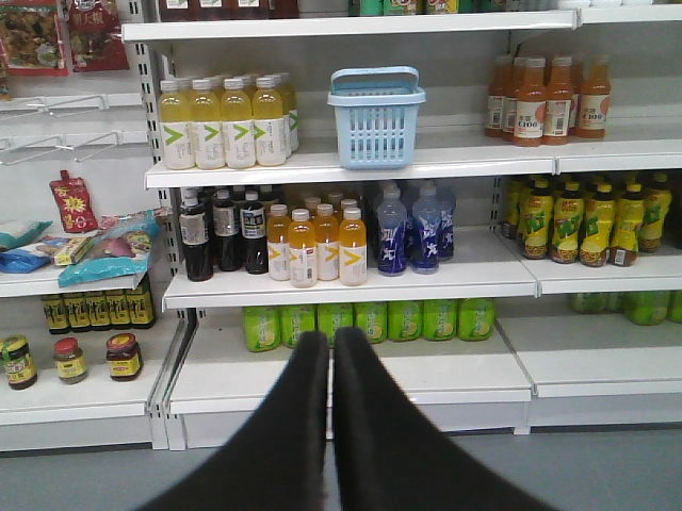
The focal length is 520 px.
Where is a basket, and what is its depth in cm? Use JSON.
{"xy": [375, 117], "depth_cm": 104.8}
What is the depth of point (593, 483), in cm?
118.9
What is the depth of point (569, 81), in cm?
120.4
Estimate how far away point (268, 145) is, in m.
1.122
